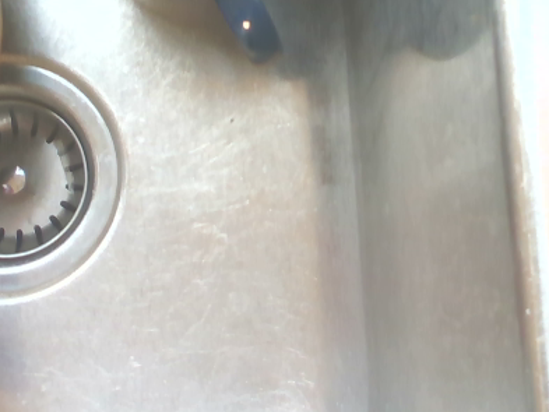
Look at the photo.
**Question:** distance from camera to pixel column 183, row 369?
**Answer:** 390 millimetres.

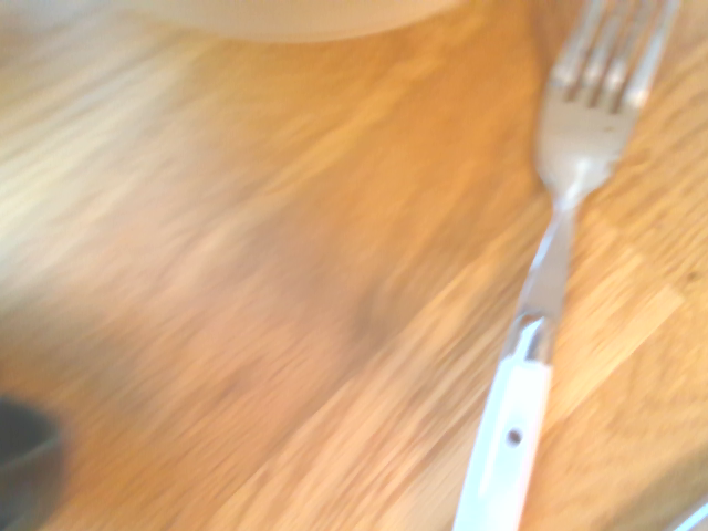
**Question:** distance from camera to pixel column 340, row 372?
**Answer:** 183 millimetres.

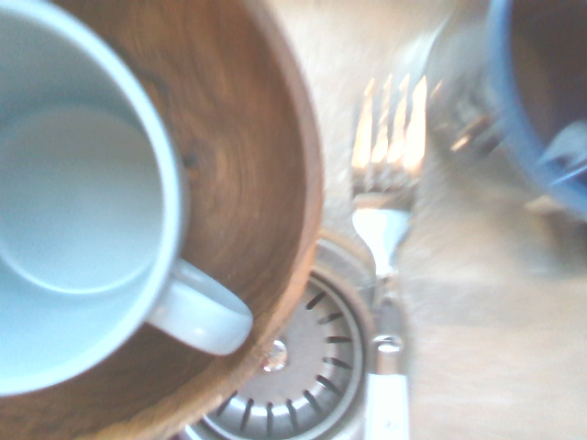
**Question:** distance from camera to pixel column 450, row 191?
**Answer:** 229 millimetres.

